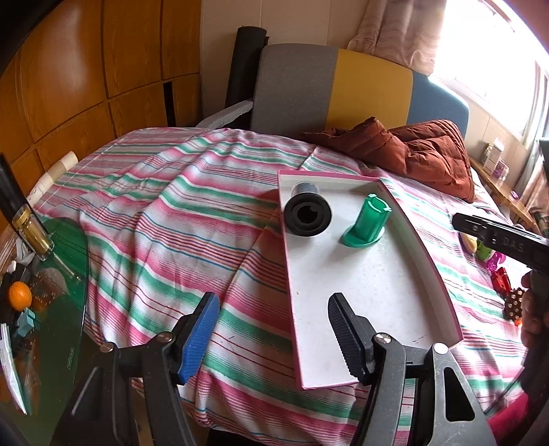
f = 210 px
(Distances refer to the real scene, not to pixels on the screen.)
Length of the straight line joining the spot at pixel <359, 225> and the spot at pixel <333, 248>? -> 4.7 cm
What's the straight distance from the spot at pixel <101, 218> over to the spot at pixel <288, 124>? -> 92.6 cm
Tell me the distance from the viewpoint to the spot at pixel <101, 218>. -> 28.2 cm
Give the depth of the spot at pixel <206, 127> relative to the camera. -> 63.4 cm
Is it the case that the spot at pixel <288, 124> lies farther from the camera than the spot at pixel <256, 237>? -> Yes
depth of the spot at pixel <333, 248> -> 25.6 cm
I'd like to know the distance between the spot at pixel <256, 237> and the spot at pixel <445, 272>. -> 29.5 cm
